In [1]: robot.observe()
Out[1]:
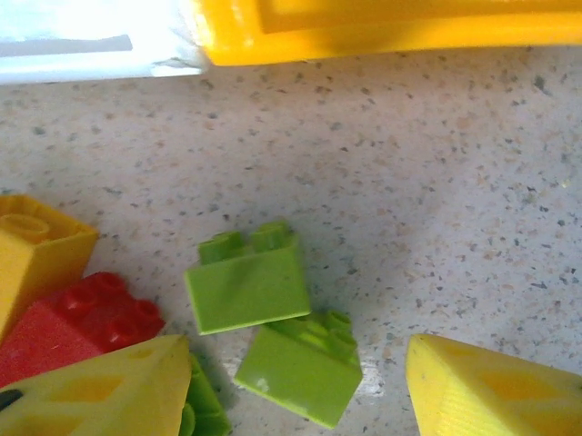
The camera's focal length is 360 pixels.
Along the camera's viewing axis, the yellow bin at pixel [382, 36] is 3 in out.
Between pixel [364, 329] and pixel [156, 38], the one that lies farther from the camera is pixel [364, 329].
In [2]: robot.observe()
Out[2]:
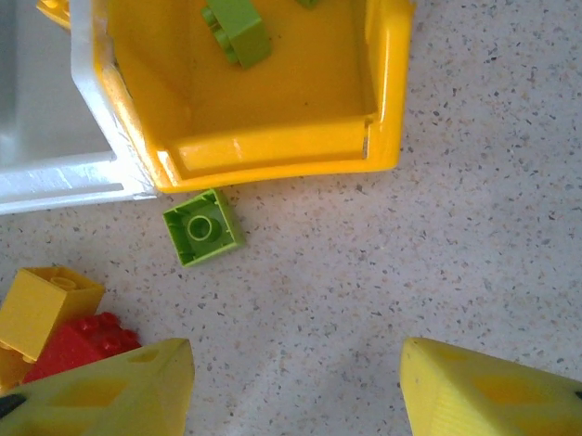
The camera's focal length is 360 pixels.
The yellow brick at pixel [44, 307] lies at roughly 7 in from the camera.
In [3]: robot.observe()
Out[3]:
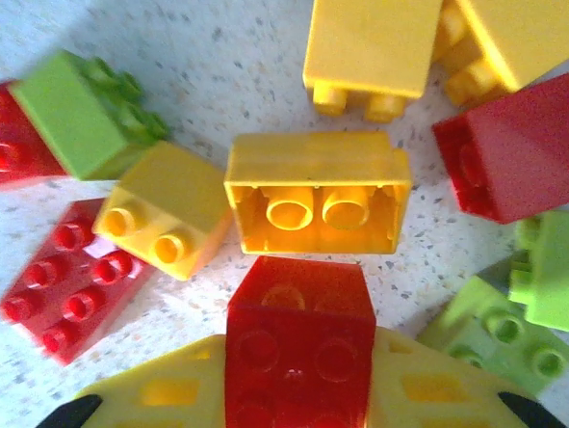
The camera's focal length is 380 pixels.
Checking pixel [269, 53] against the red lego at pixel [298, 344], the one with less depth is the red lego at pixel [298, 344].
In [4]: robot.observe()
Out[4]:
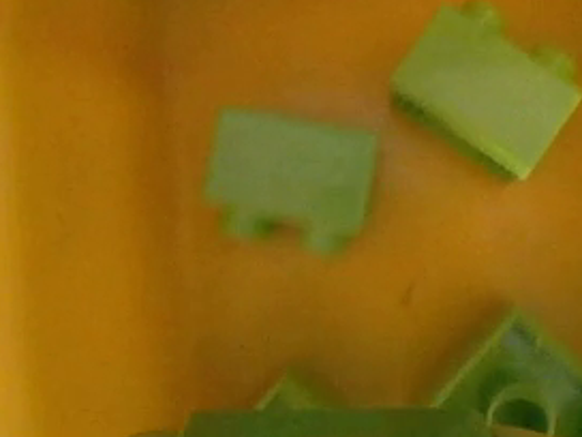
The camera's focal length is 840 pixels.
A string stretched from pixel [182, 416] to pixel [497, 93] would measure 4 in.
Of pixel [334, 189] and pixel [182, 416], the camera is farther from pixel [182, 416].
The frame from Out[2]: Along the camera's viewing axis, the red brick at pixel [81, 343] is 7 in out.
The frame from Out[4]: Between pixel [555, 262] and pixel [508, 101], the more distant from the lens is pixel [555, 262].
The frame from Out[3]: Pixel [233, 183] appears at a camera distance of 4 in.
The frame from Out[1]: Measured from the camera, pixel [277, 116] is 5 in away.
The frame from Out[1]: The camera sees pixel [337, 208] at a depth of 5 in.
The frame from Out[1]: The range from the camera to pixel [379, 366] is 5 in.
